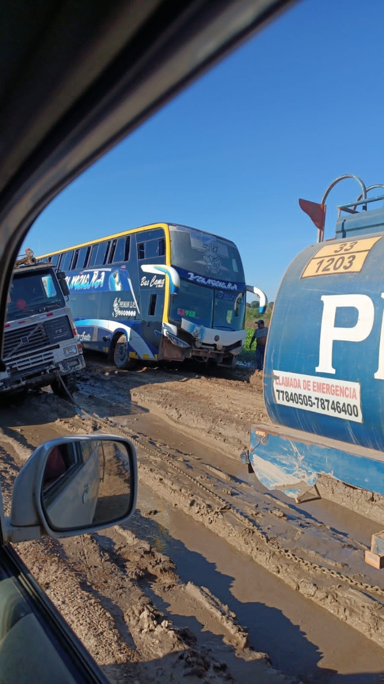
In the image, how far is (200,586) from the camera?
11.5 ft

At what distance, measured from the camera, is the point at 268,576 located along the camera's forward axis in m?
3.71

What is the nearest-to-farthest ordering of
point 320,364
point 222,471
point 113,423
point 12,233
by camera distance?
1. point 12,233
2. point 320,364
3. point 222,471
4. point 113,423

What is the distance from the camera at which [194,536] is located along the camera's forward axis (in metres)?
4.39

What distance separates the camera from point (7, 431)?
310 inches

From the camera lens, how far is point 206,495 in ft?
17.0

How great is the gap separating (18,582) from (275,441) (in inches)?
120

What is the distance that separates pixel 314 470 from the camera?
3.91 m

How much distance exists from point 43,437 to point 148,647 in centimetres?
540

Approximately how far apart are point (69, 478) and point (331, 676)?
2160mm

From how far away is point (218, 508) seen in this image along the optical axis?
478cm

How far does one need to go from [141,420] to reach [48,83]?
8.22m

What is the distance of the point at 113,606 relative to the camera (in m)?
3.08

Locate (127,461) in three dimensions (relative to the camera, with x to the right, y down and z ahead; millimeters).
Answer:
(-245, 455, 1748)

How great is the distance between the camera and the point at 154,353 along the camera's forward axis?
40.2ft

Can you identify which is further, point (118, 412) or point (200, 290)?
point (200, 290)

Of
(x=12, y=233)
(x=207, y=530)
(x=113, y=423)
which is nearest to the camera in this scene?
(x=12, y=233)

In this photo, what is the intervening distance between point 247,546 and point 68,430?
4.72 m

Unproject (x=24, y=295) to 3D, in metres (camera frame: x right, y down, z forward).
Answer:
(-3.28, -0.91, 8.98)

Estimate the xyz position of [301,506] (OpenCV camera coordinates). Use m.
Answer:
(1.22, 1.82, 5.11)

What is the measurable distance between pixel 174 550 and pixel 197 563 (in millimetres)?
286

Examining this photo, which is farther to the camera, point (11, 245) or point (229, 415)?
point (229, 415)

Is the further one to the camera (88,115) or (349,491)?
(349,491)
